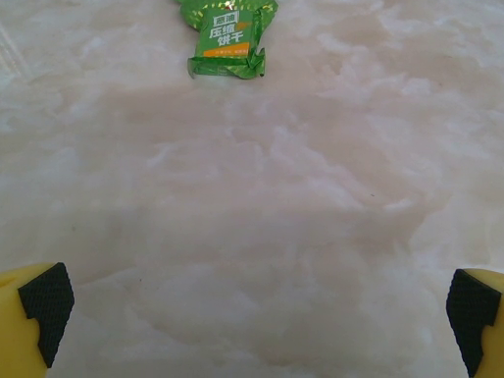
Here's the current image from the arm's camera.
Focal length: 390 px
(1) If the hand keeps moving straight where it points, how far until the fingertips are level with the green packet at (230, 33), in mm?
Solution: 164 millimeters ahead.
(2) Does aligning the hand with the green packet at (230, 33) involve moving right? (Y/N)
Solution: N
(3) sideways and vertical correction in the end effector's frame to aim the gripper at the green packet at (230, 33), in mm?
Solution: You'd move 17 millimeters to the left and 31 millimeters up.
